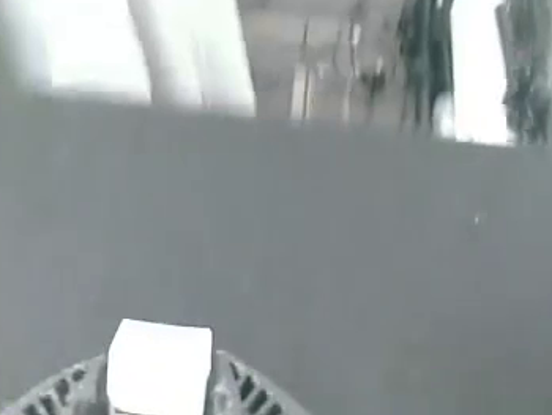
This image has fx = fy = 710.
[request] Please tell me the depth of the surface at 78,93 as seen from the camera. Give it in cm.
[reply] 43.6 cm.
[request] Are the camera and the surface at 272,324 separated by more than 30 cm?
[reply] Yes.
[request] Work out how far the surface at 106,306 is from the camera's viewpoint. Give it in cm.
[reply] 36.7 cm.
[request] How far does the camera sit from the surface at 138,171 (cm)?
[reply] 40.9 cm.
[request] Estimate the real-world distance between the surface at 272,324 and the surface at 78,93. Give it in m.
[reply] 0.191 m.
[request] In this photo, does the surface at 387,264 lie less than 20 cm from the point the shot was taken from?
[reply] No.
